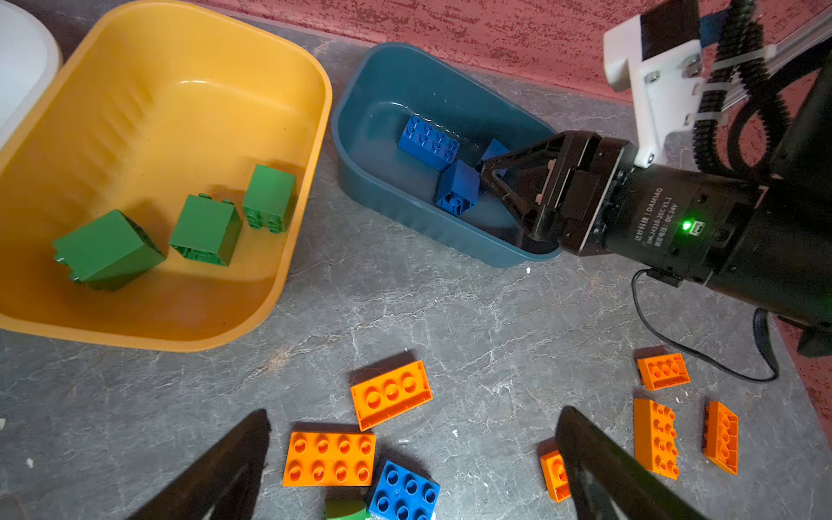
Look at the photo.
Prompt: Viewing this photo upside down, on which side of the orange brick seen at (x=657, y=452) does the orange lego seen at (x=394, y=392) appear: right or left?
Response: right

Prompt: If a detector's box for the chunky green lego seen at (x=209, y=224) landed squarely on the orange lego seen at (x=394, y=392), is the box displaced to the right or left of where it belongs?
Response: right

